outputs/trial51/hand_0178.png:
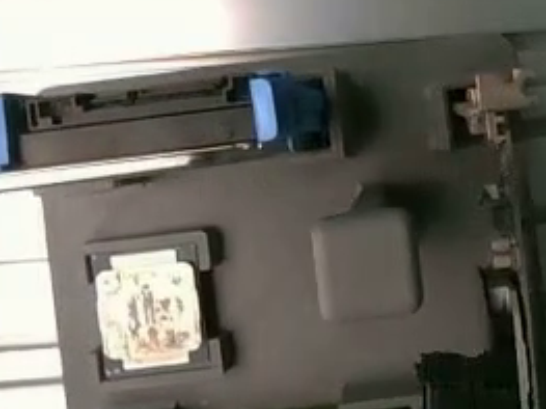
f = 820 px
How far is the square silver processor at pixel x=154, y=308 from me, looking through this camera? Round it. ~37 cm
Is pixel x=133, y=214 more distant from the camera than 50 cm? no
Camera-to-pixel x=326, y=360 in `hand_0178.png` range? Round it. ~37 cm
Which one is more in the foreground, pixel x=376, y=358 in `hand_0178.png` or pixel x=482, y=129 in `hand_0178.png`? pixel x=482, y=129 in `hand_0178.png`
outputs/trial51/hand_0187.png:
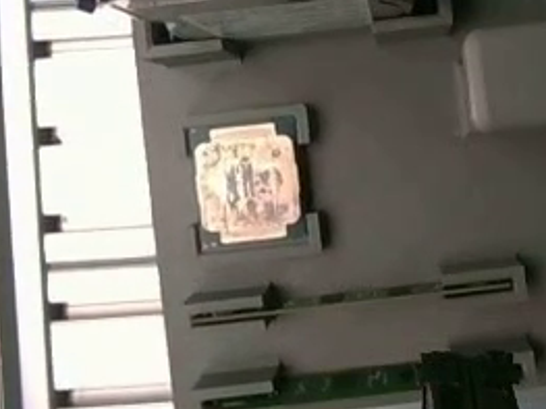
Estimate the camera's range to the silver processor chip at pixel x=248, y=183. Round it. ~36 cm
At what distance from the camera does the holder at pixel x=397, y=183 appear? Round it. ~36 cm
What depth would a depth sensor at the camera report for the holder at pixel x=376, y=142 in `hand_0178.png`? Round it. ~36 cm
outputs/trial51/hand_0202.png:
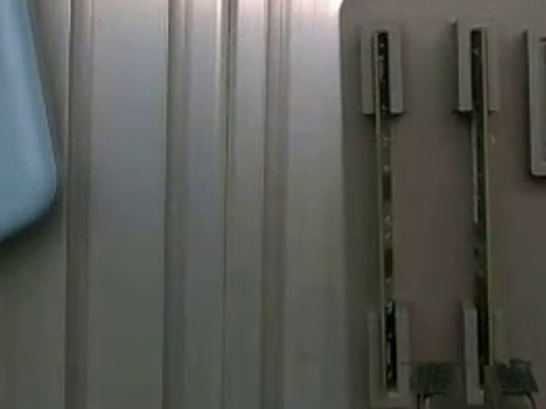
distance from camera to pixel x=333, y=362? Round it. ~34 cm
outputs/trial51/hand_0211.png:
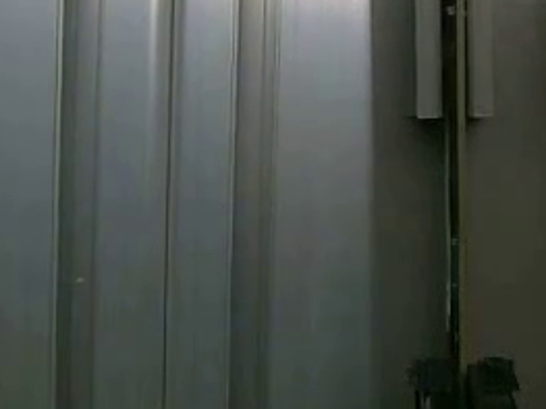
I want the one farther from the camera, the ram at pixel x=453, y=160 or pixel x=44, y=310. pixel x=44, y=310
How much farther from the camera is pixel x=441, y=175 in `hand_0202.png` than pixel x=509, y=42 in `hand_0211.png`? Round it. 15 cm
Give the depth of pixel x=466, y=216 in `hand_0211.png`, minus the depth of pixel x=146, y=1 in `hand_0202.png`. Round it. -16 cm
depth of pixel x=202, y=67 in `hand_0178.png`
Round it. ~37 cm
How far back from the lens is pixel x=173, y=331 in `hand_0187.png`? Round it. ~38 cm
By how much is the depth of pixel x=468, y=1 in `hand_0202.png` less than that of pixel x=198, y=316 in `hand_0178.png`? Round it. 5 cm
